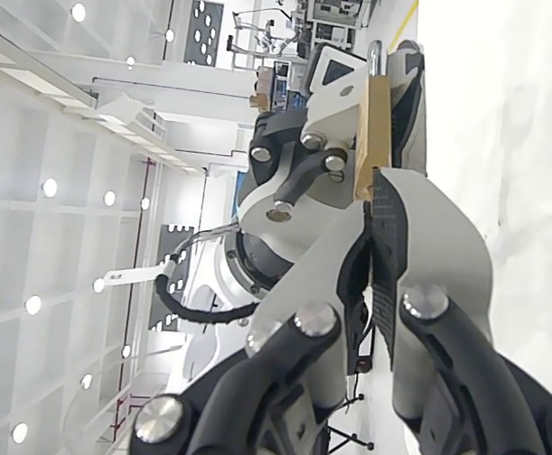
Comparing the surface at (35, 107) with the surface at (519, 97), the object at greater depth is the surface at (35, 107).
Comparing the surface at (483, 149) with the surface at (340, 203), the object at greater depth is the surface at (483, 149).
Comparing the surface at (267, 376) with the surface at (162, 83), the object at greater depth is the surface at (162, 83).
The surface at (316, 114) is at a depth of sixteen centimetres.
